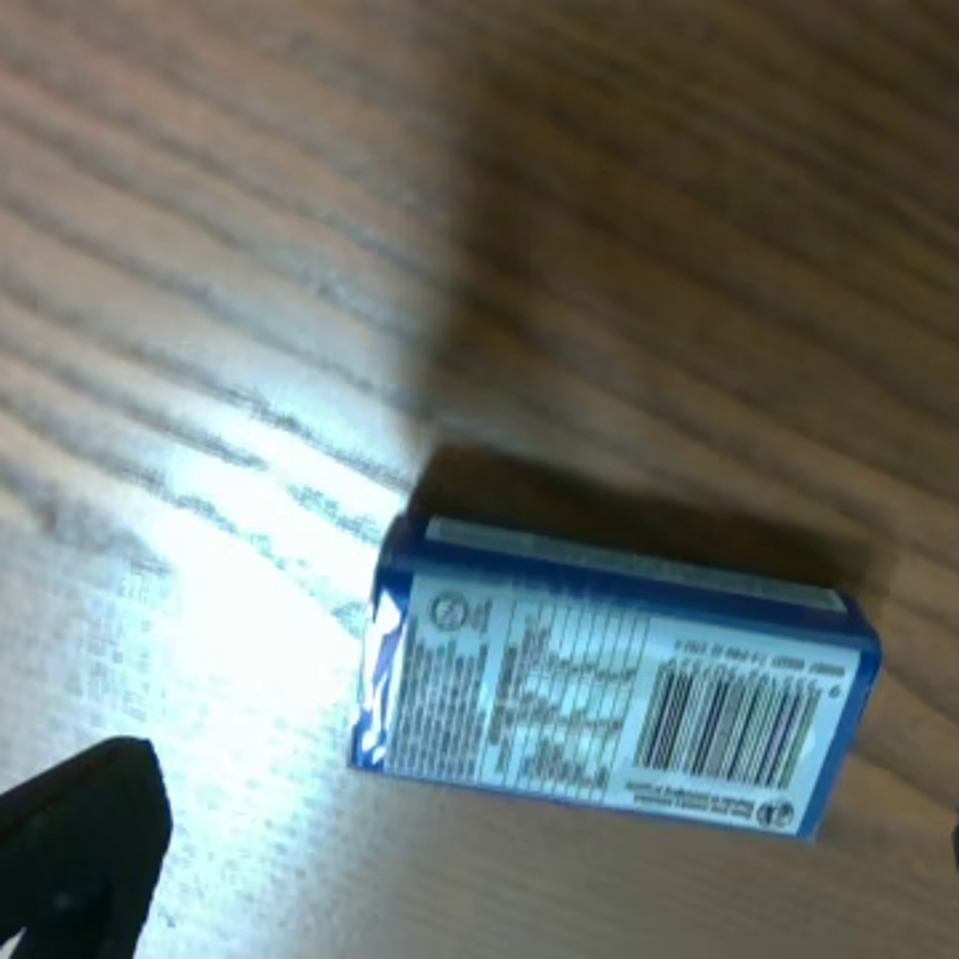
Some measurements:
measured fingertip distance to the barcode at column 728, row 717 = 2 inches.
